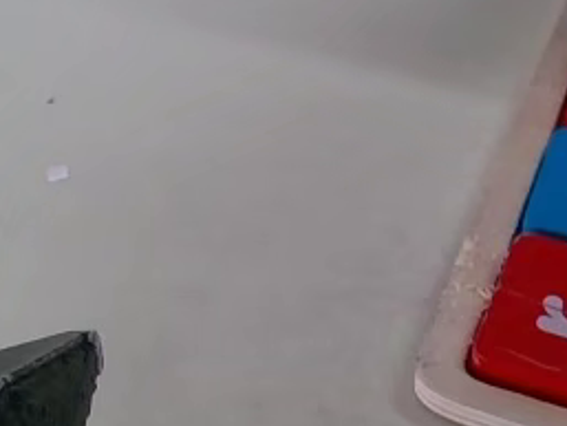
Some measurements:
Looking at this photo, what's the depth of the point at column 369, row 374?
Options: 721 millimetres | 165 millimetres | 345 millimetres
165 millimetres
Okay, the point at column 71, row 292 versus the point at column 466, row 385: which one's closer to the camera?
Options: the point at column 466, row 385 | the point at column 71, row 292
the point at column 466, row 385
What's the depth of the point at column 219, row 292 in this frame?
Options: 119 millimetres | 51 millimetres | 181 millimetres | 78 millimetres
181 millimetres
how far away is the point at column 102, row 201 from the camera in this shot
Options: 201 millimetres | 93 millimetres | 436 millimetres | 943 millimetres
201 millimetres
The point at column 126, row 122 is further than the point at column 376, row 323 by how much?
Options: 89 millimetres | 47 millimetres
47 millimetres
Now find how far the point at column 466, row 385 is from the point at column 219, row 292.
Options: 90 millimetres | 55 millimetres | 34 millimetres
55 millimetres
